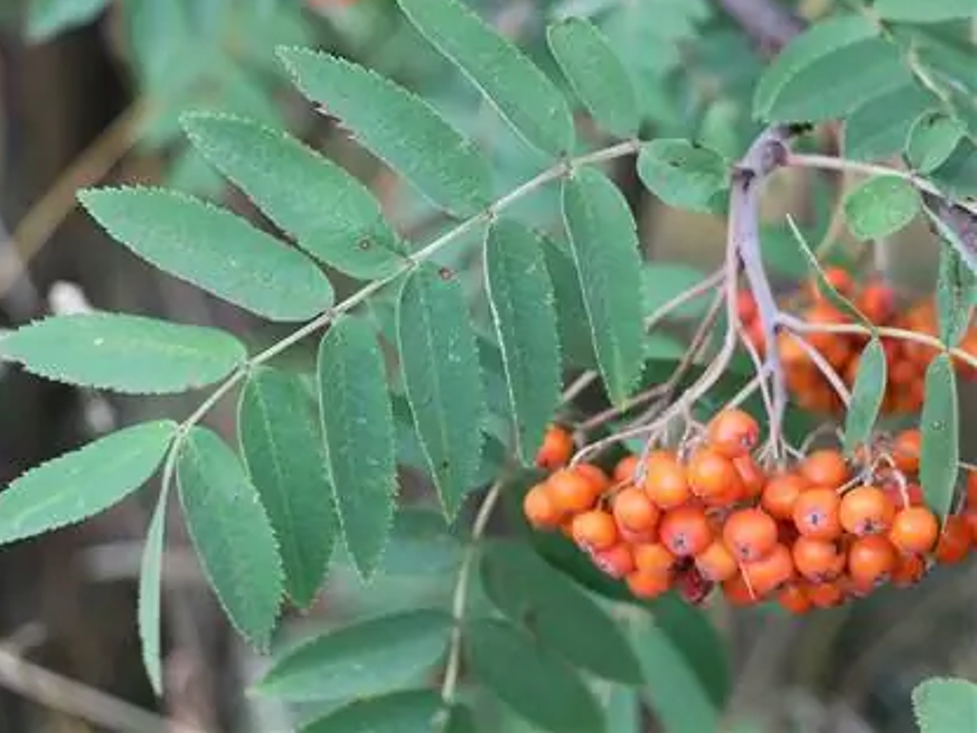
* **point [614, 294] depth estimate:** 18.0 inches.
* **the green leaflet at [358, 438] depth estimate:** 17.9 inches.
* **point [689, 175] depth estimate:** 18.7 inches.
